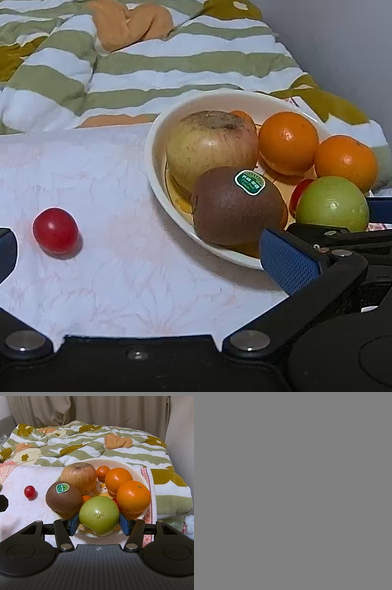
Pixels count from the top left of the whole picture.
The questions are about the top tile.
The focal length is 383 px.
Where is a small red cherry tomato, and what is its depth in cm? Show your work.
Pixel: (55, 232)
Endpoints: (38, 214), (74, 250)
Apparent size = √((74 - 38)² + (250 - 214)²) = 51 px
Physical size ≈ 3.5 cm
Depth = focal length × physical size / apparent size = 383 × 3.5 / 51 = 26.3 cm
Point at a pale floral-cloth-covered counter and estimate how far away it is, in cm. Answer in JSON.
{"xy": [86, 176], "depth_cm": 31.6}
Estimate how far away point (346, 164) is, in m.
0.268
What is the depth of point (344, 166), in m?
0.268
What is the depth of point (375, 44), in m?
0.755
